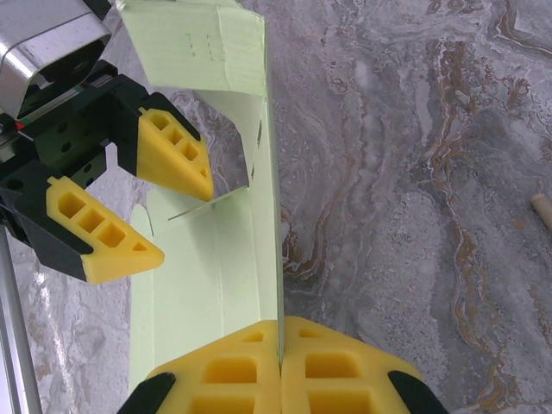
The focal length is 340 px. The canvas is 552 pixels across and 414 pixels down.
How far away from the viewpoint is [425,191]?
285 millimetres

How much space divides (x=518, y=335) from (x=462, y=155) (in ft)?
0.471

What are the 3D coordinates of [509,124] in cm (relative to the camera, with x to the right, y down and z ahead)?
(19.6, -7.0, 28.2)

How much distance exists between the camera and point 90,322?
34.1cm

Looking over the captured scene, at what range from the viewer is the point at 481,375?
0.233 metres

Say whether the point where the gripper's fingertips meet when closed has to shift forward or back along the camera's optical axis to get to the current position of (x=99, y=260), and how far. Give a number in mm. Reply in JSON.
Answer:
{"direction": "forward", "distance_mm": 63}

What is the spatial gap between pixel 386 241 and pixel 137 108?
21.1cm

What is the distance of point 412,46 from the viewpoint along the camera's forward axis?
33.3cm

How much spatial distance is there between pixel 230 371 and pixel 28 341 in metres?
0.397

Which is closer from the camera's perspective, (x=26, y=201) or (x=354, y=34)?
(x=26, y=201)

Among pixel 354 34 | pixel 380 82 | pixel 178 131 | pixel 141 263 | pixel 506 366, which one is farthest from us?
pixel 354 34

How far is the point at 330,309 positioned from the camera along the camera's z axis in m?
0.277

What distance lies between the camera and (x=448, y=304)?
253 millimetres

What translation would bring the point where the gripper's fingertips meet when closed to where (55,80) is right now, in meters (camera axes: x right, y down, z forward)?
(-0.100, -0.092, 0.055)

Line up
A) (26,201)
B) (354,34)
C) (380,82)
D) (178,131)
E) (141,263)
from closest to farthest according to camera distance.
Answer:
1. (26,201)
2. (141,263)
3. (178,131)
4. (380,82)
5. (354,34)

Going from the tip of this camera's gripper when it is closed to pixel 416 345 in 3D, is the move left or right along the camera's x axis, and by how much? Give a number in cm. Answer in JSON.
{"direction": "right", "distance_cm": 10.3}

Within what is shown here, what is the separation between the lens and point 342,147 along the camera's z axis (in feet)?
1.051

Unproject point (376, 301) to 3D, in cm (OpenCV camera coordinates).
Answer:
(7.9, 7.5, 26.9)

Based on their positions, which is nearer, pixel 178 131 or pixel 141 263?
pixel 141 263

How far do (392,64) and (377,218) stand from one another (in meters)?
0.161

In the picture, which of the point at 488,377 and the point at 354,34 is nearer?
the point at 488,377

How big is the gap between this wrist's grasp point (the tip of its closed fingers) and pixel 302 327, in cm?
1.2

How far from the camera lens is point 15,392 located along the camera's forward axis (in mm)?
341

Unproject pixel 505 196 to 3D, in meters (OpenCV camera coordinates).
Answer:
(0.182, -0.009, 0.265)

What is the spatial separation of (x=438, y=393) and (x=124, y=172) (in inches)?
14.74

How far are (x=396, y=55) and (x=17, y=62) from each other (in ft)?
1.043

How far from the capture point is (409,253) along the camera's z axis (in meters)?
0.273
